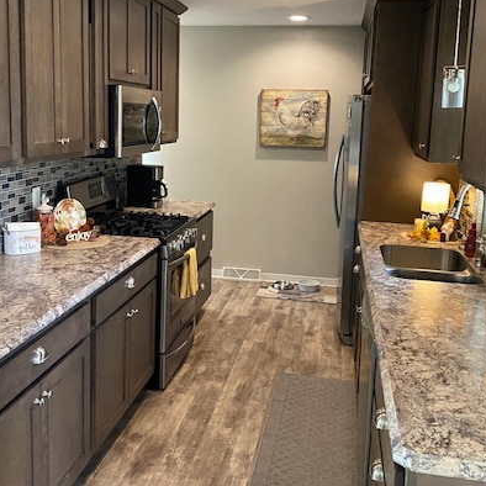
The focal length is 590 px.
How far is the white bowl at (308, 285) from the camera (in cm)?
539.8
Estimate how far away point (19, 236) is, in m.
2.732
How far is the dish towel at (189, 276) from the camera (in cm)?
352.7
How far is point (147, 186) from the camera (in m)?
4.160
